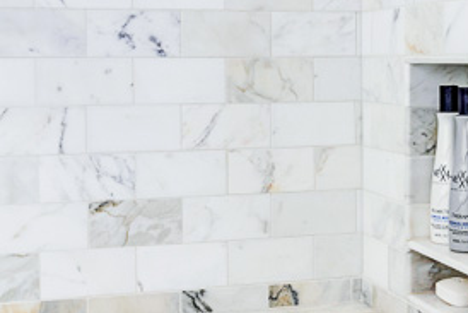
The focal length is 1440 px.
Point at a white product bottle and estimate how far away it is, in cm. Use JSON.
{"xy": [463, 175], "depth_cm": 202.9}
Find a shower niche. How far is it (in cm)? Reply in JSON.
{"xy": [419, 194], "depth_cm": 212.1}
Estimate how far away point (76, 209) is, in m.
2.147
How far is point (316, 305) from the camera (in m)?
2.268
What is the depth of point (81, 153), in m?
2.147
